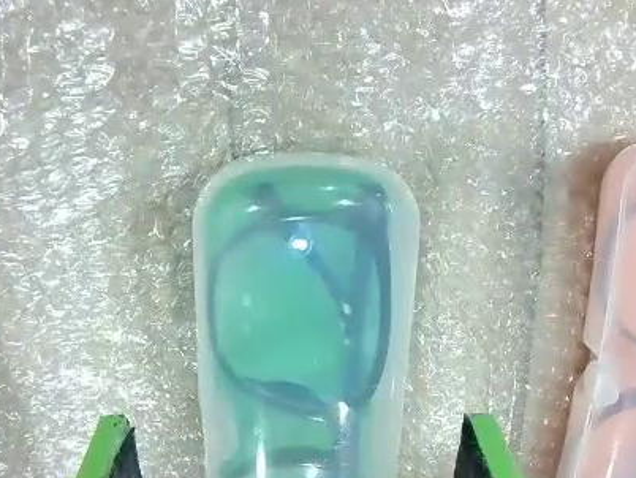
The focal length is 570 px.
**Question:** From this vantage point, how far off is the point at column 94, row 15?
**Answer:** ~135 millimeters

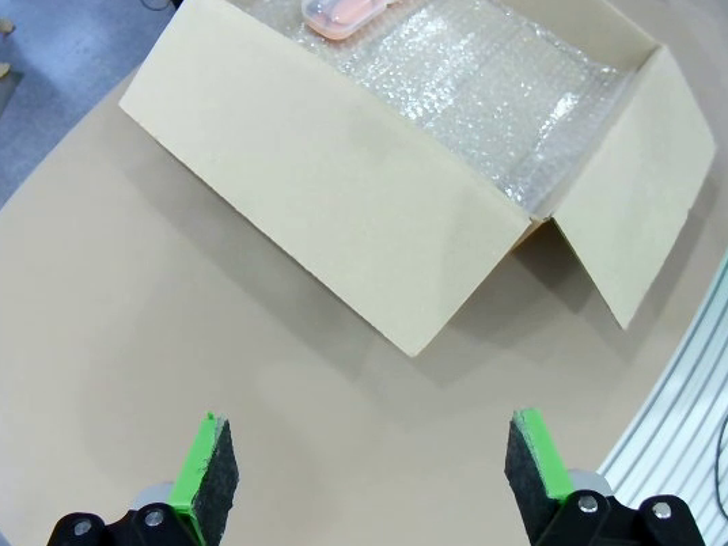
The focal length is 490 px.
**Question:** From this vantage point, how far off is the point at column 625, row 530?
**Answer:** ~83 millimeters

